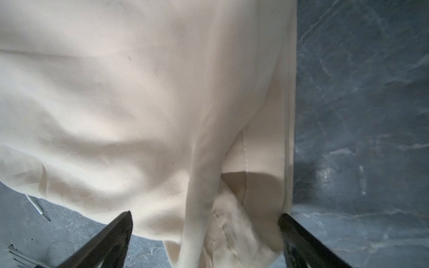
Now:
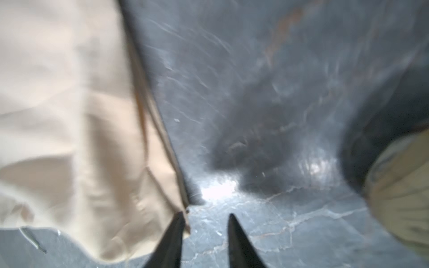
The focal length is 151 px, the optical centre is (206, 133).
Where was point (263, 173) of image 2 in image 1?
[364, 188]
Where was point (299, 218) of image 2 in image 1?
[389, 242]
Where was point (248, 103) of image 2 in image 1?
[382, 107]
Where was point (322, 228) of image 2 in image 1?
[413, 257]
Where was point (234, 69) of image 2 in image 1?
[382, 62]
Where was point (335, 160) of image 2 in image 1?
out of view
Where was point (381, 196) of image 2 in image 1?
out of view
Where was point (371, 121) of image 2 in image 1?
out of view
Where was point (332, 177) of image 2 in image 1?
out of view
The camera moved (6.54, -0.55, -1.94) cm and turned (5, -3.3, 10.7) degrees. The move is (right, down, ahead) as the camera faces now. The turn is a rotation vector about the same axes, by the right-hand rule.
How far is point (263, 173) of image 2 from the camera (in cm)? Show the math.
Same point in image 1: (364, 188)
Lens distortion: small
With the camera's turn undone = (364, 188) rotated by (-5, 3.3, -10.7) degrees = (398, 173)
Shift in x = 398 - 263 = 135 px
Pixels from centre = 398 - 206 = 192 px
Depth = (focal length · move right - pixels from centre · move ahead) / shift = (151 · 6.54 - 192 · (-1.94)) / 135 = (987.54 - (-372.48)) / 135 = 1360.02 / 135 = 10.1 cm
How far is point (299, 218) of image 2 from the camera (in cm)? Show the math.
Same point in image 1: (389, 242)
Lens distortion: small, but non-square pixels can throw off triangulation
Estimated depth ≈ 10.0 cm
